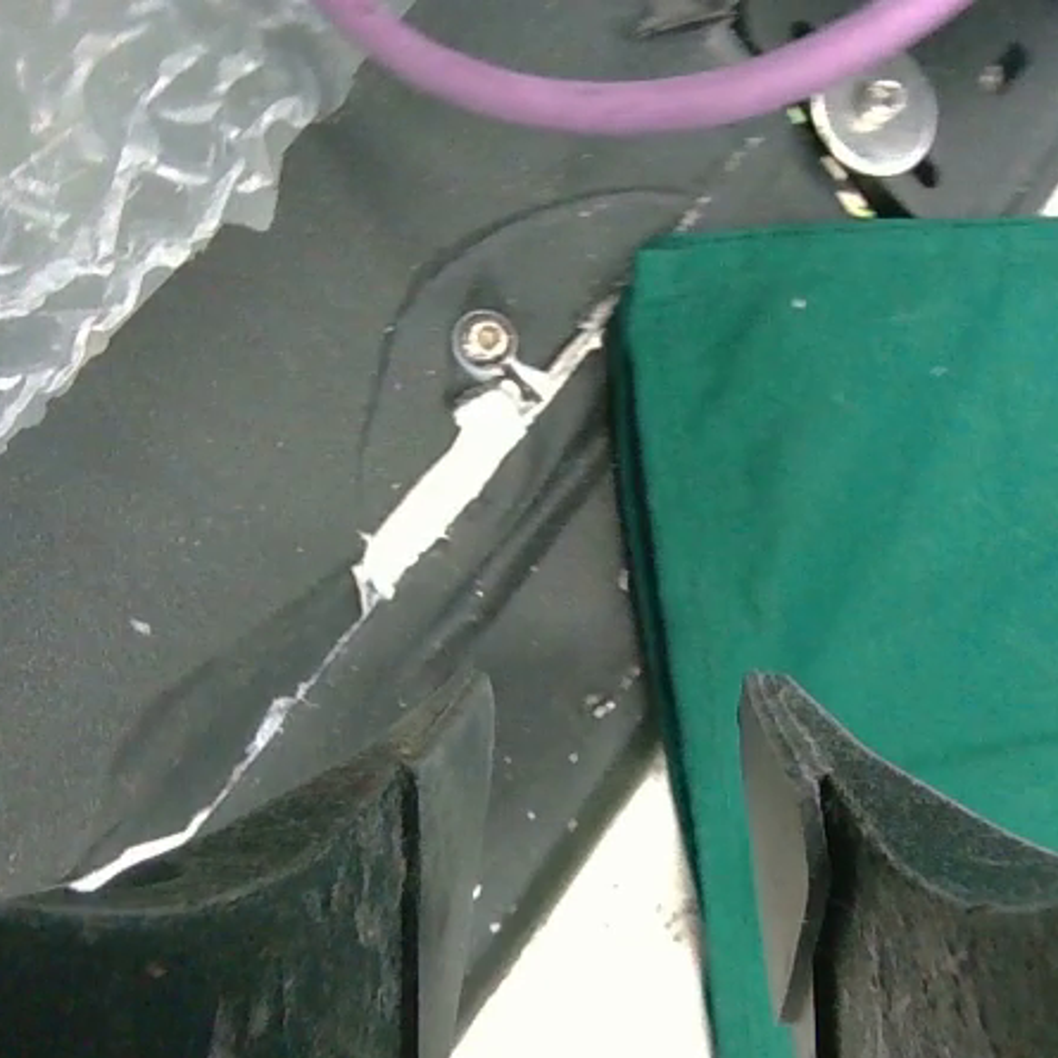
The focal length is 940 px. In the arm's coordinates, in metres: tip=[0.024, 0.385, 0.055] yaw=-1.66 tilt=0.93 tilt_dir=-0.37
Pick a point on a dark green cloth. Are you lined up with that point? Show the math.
Dark green cloth: at (1052, 493)
Where the gripper would land if lowered vertically: (548, 666)
Offset right in the picture ≈ 0.123 m
Offset up in the picture ≈ 0.038 m
Picture right, in the arm's axes = (cos(yaw), sin(yaw)) = (cos(-1.66), sin(-1.66)) = (-0.089, -0.996)
Picture up, in the arm's axes = (-sin(yaw), cos(yaw)) = (0.996, -0.089)
Move = offset right × picture right + offset up × picture up = 0.123 × (-0.089, -0.996) + 0.038 × (0.996, -0.089) = (0.027, -0.126) m
Target = tip + move = (0.024, 0.385) + (0.027, -0.126) = (0.051, 0.259) m
Distance to move = √(0.027² + (-0.126)²) = 0.129 m
Lined up (within 0.02 m)? 0.129 ≥ 0.02, so no
